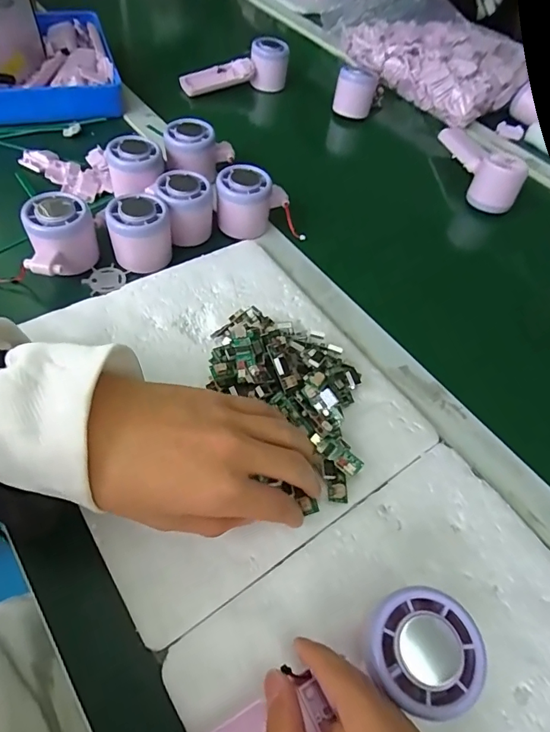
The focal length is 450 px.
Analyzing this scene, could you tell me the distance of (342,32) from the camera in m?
0.784

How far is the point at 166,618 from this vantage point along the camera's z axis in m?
0.266

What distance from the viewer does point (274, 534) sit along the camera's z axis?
29.5 centimetres

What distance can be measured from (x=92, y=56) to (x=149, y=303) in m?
0.409

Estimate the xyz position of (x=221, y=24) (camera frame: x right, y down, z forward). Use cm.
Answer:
(-15.1, -96.3, 125.8)

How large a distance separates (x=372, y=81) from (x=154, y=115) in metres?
0.297

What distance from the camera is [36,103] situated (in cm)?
54.3

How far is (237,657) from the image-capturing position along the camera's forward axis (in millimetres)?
256

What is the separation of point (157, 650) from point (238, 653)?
47 mm

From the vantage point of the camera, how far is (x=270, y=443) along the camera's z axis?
25.2 centimetres

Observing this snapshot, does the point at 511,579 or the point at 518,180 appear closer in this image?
the point at 511,579

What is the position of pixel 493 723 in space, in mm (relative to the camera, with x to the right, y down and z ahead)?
(121, 198, 247)

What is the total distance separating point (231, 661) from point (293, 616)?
0.043 meters

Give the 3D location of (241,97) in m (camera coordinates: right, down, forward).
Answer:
(-0.051, -0.406, 0.674)

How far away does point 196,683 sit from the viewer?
248mm

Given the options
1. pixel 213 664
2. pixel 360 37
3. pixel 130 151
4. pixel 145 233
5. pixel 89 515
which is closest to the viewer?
pixel 213 664

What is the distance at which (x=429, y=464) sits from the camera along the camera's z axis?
33.4 centimetres

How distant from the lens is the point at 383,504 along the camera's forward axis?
31.6cm

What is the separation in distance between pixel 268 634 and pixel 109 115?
2.003 ft

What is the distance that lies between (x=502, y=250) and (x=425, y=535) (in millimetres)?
420

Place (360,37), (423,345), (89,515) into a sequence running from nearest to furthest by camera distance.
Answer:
(89,515), (423,345), (360,37)

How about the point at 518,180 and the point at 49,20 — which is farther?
the point at 49,20

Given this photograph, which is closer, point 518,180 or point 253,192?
point 253,192
